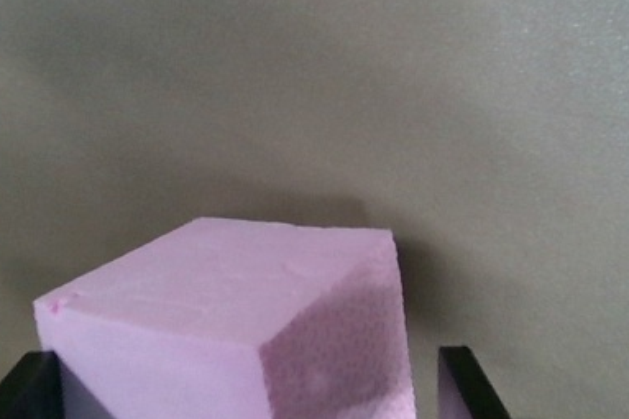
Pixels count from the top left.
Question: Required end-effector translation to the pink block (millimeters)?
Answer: 1 millimetre to the left, 23 millimetres up and 44 millimetres back.

